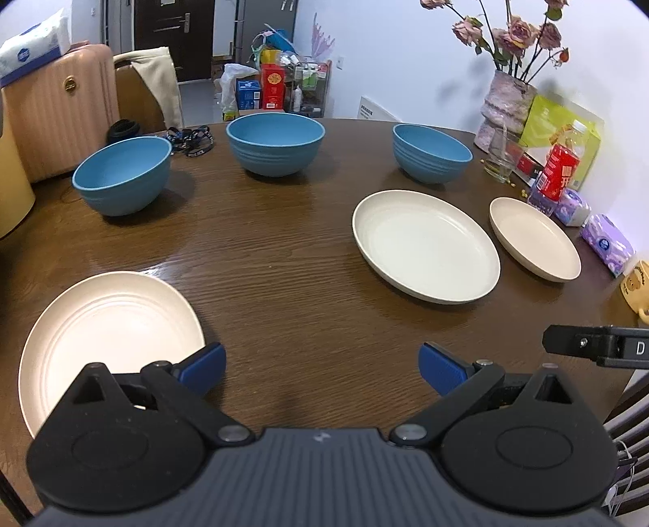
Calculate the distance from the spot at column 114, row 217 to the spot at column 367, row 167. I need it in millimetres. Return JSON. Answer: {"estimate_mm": 419}
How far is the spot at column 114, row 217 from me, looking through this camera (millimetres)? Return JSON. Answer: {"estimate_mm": 346}
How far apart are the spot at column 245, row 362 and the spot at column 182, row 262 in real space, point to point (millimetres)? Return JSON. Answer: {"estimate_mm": 141}
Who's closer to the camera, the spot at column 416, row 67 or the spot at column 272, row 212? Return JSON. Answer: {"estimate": "spot at column 272, row 212"}
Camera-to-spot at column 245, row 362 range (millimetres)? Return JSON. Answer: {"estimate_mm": 245}
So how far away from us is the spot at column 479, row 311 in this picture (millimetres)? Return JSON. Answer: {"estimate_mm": 317}
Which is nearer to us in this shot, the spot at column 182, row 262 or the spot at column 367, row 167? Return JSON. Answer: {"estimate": "spot at column 182, row 262"}
